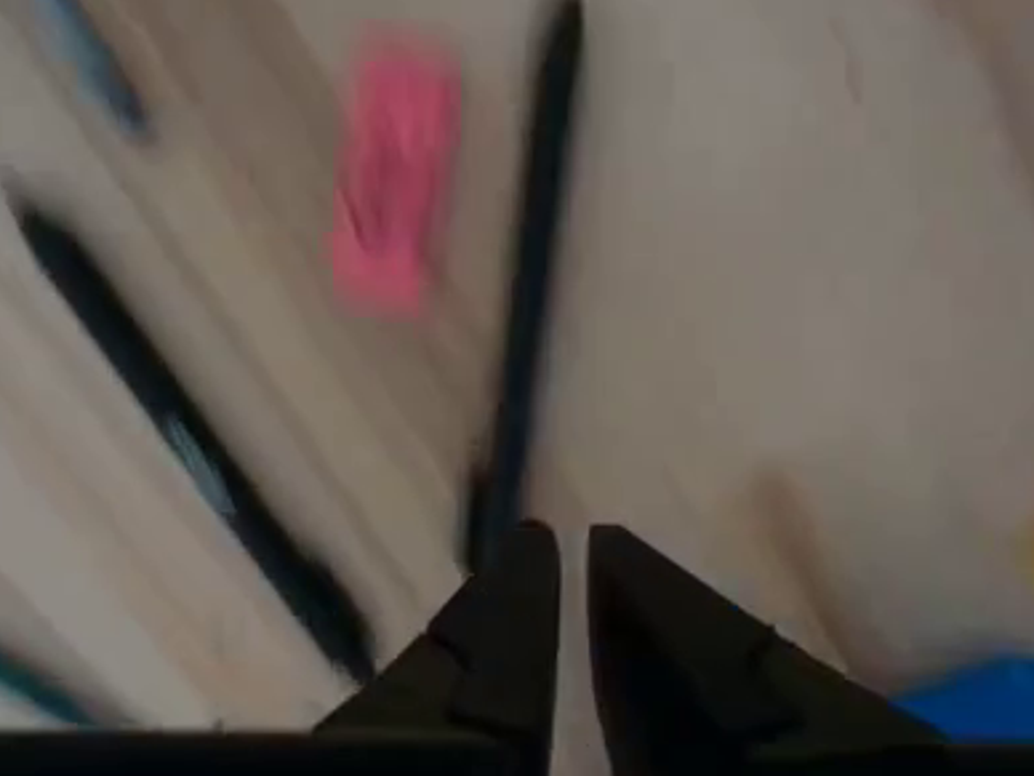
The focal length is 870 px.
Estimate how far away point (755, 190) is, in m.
0.178
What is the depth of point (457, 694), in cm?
6.3
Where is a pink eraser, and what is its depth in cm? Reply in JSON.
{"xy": [401, 145], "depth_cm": 17.3}
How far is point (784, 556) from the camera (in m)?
0.205
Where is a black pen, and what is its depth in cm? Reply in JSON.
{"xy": [310, 590], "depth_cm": 21.0}
